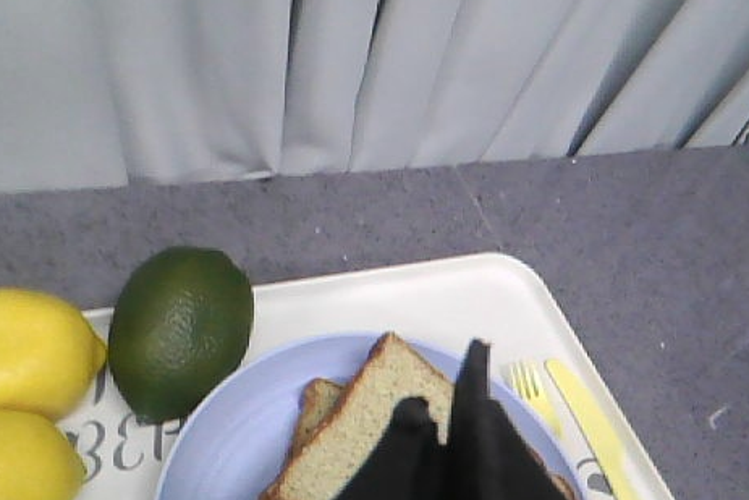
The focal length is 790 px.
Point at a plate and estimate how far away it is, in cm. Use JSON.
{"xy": [232, 447], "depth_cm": 40.0}
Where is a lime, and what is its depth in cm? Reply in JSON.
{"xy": [185, 309], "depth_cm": 37.0}
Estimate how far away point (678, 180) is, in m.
0.735
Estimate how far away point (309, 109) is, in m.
0.492
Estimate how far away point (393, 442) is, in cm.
10.5
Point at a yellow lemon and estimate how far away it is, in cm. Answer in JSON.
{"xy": [23, 350], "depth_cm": 33.4}
